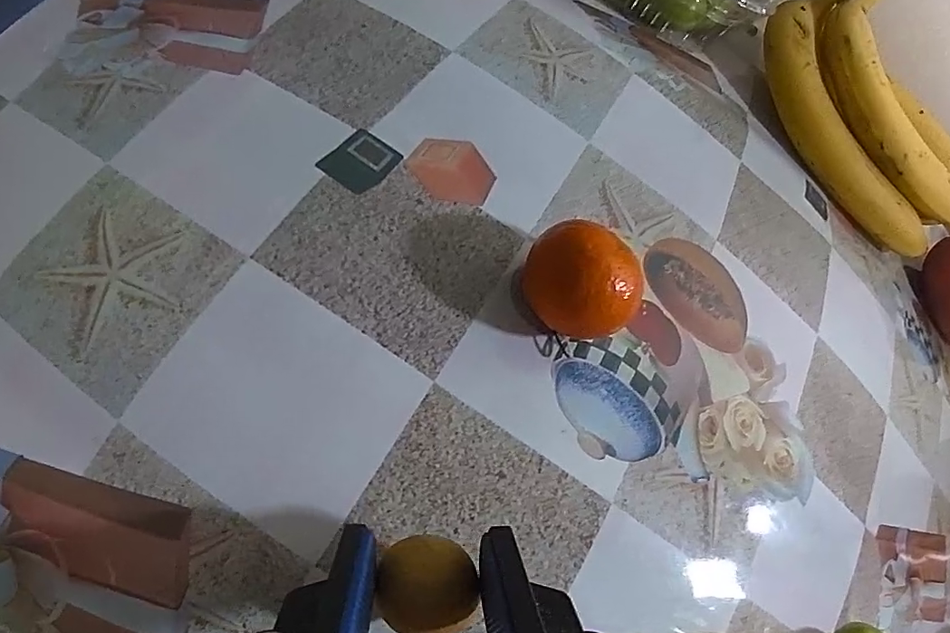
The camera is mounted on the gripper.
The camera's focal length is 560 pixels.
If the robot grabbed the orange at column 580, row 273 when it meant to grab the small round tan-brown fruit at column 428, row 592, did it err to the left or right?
right
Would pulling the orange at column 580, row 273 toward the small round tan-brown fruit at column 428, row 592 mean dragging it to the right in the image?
no
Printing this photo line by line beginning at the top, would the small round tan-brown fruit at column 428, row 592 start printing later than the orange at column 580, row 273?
yes
